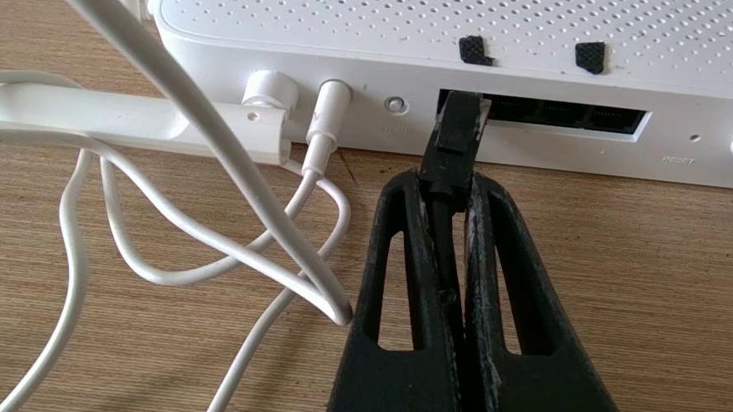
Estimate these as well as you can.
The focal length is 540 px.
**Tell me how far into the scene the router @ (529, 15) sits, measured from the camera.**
140 millimetres

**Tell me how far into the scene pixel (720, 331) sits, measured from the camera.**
123 millimetres

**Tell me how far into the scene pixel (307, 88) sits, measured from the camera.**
141 millimetres

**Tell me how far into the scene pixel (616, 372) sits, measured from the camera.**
117 millimetres

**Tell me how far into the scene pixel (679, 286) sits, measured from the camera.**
130 millimetres

